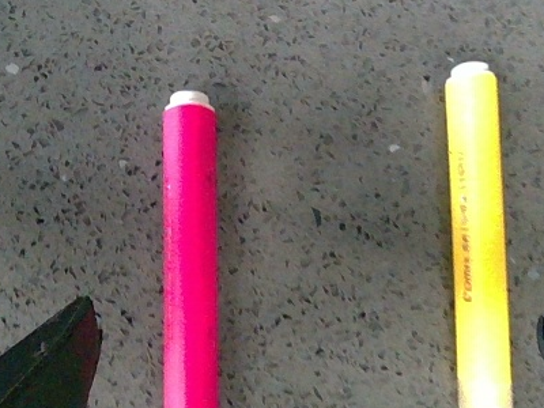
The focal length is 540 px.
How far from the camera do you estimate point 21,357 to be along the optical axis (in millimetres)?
80

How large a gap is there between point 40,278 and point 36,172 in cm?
3.2

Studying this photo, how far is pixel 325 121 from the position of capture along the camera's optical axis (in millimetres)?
171

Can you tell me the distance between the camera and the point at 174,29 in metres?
0.173

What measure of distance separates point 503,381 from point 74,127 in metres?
0.147

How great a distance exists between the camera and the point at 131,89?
169 millimetres

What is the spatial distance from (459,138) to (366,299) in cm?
5.6

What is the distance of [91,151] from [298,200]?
0.065m

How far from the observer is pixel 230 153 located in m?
0.168

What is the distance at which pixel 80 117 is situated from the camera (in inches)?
6.58

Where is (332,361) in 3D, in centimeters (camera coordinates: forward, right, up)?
(16.1, 1.8, -4.6)

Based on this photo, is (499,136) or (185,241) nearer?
(185,241)

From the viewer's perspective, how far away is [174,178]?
0.154m

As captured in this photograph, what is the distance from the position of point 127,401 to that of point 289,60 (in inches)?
4.52

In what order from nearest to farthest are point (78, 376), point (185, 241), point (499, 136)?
1. point (78, 376)
2. point (185, 241)
3. point (499, 136)

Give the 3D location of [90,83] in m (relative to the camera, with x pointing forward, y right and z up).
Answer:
(0.169, -0.057, 0.038)

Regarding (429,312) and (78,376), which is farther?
(429,312)

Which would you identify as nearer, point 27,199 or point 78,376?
point 78,376

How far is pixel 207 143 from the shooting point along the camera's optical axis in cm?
15.6

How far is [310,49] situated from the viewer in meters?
0.174

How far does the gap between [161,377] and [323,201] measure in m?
0.071

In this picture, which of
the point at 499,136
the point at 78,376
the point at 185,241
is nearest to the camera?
the point at 78,376

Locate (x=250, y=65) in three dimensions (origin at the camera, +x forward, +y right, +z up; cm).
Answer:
(17.2, -0.7, 4.4)
